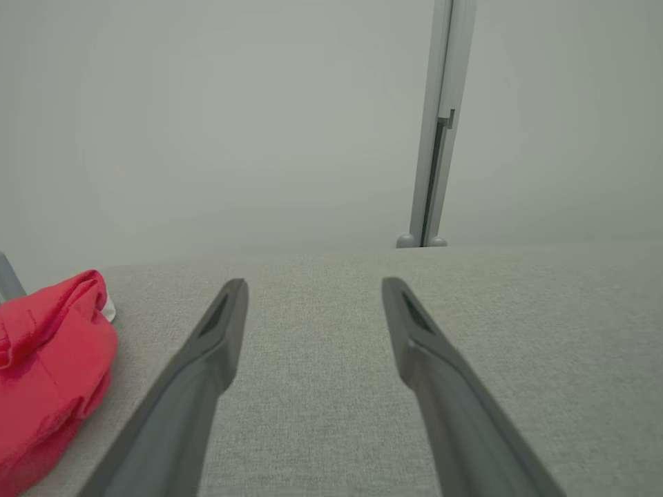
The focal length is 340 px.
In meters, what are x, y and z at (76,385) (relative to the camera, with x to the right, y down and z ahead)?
(-0.155, 0.083, 0.194)

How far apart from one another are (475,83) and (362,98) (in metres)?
0.204

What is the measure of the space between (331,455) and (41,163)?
81.5 centimetres

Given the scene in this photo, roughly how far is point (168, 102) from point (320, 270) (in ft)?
1.567

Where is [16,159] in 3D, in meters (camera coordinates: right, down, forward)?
(-0.643, -0.184, 0.660)

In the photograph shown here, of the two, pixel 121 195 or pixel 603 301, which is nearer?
pixel 603 301

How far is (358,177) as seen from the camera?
712 mm

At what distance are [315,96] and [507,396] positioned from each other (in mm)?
581

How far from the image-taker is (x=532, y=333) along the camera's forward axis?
28.4cm

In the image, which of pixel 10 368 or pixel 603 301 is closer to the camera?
pixel 10 368

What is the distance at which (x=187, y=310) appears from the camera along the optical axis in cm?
32.8

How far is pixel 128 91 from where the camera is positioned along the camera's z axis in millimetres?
617

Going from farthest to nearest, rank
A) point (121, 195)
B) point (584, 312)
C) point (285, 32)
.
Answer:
point (121, 195)
point (285, 32)
point (584, 312)

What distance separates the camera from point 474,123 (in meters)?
0.659

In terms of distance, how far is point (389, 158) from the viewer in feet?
2.287

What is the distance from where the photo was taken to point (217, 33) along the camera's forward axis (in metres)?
0.584

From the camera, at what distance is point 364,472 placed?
0.187 metres

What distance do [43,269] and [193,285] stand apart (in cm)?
67.8

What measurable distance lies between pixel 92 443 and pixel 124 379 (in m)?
0.053

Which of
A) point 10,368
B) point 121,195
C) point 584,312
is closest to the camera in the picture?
point 10,368

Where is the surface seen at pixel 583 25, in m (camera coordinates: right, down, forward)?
(0.434, -0.385, 0.584)

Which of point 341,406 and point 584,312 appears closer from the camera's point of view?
point 341,406

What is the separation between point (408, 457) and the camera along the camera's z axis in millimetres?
194
